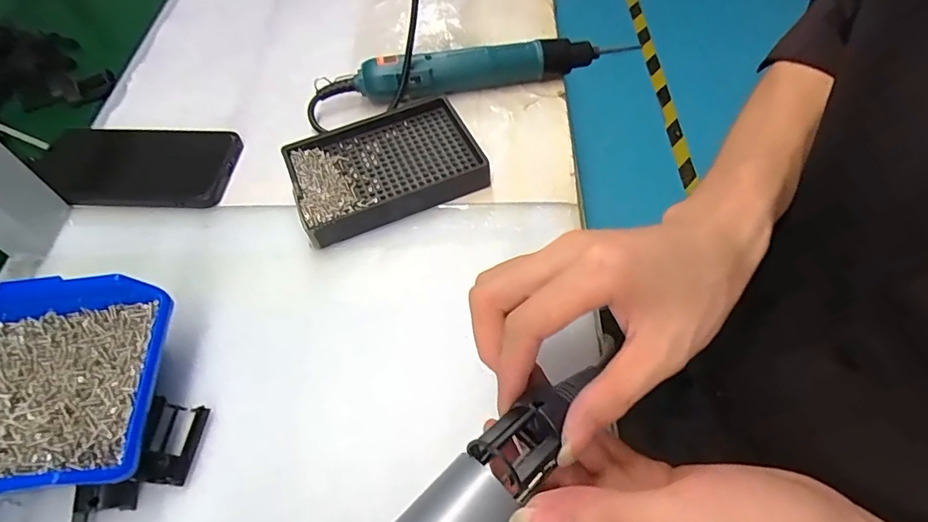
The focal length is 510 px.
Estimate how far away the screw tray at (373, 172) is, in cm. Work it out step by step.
Edges: (295, 200), (475, 140)
Real size across the line of sight ≈ 14.6 cm
Size in the image = √((475 - 295)² + (200 - 140)²) = 190 px
Distance from the camera = focal length × real size / size in the image = 510 × 14.6 / 190 = 39.2 cm
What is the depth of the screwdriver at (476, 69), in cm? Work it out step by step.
Edges: (316, 89), (635, 46)
Real size across the line of sight ≈ 28.0 cm
Size in the image = √((635 - 316)² + (89 - 46)²) = 322 px
Distance from the camera = focal length × real size / size in the image = 510 × 28.0 / 322 = 44.3 cm
